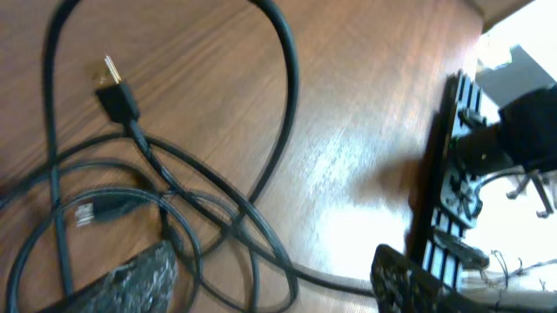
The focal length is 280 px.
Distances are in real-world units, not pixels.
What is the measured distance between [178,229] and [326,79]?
26.0 cm

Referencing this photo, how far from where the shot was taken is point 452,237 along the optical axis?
1.105 feet

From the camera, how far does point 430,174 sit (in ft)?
1.318

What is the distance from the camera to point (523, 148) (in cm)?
31.9

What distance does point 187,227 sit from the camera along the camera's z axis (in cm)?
23.8

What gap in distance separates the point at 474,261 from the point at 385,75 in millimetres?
280

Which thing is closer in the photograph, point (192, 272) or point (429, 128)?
point (192, 272)

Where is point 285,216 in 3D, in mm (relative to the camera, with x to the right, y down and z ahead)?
(6, 58, 281)

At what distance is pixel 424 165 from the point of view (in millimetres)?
402

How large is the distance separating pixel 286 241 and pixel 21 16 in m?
0.304

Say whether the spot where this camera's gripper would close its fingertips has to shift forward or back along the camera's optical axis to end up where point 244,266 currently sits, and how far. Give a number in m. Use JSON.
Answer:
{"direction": "forward", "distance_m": 0.152}

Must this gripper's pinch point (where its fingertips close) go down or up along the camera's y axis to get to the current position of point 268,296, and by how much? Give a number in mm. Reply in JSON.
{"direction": "down", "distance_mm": 88}

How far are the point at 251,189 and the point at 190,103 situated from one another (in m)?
0.104

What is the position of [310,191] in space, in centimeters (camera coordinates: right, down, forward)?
(3.3, 3.7, 30.3)

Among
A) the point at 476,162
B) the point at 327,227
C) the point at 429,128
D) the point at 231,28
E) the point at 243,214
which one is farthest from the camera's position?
the point at 429,128

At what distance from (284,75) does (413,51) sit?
0.292 meters

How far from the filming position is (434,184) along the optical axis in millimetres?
370

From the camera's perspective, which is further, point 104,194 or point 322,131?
point 322,131

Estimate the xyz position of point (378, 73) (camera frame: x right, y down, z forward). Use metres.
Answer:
(0.150, -0.128, 0.428)

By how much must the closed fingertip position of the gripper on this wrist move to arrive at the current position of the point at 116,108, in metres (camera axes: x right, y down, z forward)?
(-0.081, -0.058, 0.046)

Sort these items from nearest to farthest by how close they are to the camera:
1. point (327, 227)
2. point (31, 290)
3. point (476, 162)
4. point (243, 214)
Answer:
point (31, 290), point (243, 214), point (327, 227), point (476, 162)

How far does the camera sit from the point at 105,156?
22.9 cm

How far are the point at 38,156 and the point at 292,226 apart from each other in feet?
0.714

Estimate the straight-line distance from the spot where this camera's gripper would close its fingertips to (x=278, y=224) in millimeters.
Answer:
182

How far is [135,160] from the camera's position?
0.238m

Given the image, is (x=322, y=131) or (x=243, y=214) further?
(x=322, y=131)

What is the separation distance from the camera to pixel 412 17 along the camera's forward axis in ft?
1.762
